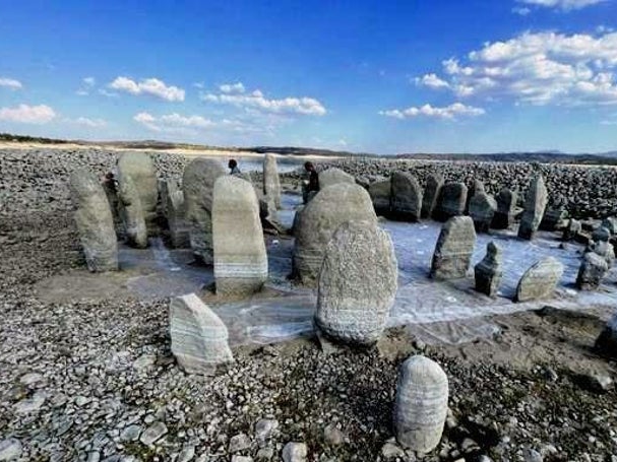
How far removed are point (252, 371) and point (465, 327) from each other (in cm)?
307

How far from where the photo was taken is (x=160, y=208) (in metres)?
11.3

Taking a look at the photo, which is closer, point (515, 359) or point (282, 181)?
point (515, 359)

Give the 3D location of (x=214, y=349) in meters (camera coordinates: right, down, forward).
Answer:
(-1.02, 1.30, 4.28)

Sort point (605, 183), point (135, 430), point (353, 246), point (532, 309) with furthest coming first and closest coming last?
point (605, 183)
point (532, 309)
point (353, 246)
point (135, 430)

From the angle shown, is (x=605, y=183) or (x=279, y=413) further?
(x=605, y=183)

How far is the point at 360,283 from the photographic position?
4570 mm

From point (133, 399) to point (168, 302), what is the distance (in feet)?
8.03

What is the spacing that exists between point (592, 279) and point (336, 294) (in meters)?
5.36

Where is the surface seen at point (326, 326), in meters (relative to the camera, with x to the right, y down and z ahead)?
(0.22, 1.16, 4.77)

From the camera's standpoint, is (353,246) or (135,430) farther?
(353,246)

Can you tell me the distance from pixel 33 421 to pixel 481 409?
4194mm

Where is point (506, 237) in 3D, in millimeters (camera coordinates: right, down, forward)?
(5586, 172, 11161)

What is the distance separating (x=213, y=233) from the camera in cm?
614

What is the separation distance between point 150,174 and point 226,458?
30.0 feet

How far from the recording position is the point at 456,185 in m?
12.8

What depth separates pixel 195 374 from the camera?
427cm

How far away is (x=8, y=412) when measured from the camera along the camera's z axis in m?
3.62

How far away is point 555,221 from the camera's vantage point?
11.8 m

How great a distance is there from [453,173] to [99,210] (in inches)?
1059

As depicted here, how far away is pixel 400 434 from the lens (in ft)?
11.1

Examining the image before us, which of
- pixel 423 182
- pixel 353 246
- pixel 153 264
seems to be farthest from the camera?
pixel 423 182

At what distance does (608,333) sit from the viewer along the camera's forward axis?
4.89m
